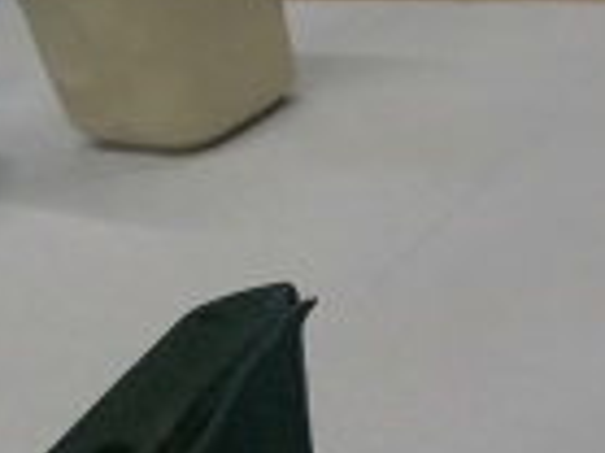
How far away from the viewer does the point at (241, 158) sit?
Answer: 39.5 cm
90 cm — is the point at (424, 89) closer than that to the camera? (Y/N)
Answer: Y
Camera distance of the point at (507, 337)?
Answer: 24.1 cm
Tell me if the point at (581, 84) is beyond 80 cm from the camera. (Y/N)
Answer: N
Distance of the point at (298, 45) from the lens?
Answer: 52.6 cm
